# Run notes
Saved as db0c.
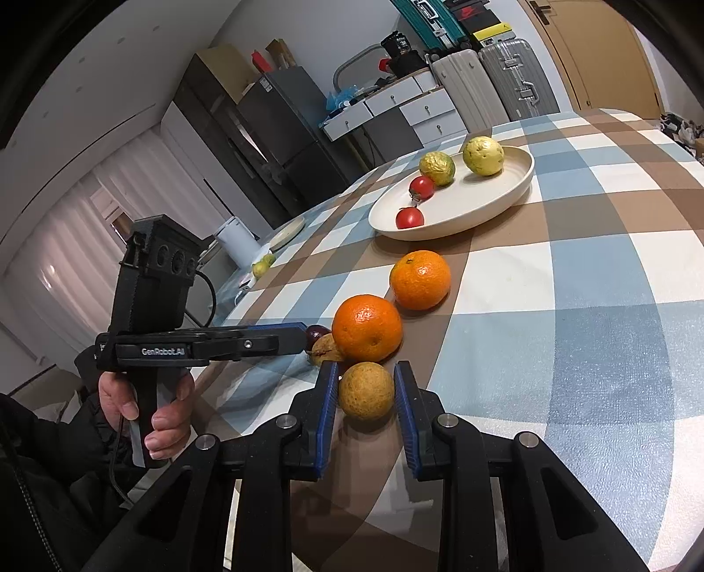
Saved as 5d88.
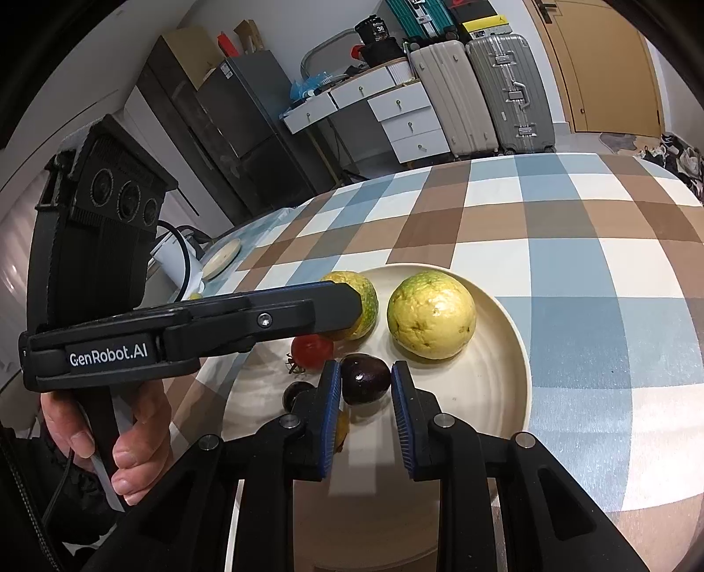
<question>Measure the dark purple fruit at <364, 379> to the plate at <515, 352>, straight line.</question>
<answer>~0.074 m.</answer>
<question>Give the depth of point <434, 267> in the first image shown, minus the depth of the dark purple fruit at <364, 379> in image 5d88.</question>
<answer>0.045 m.</answer>
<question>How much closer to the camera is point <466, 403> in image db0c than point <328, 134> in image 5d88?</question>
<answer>1.771 m.</answer>
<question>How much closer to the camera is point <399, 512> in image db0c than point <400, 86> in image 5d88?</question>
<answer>1.062 m.</answer>
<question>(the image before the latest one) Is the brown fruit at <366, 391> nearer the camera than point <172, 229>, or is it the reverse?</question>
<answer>The brown fruit at <366, 391>.</answer>
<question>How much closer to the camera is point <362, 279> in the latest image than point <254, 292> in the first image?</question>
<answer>0.264 m.</answer>
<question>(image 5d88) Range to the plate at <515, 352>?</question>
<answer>~0.115 m.</answer>
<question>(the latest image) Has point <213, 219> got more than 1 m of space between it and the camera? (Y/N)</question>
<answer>Y.</answer>
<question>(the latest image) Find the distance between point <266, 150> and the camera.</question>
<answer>~1.742 m.</answer>
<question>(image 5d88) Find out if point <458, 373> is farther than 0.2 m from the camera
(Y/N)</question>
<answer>N.</answer>
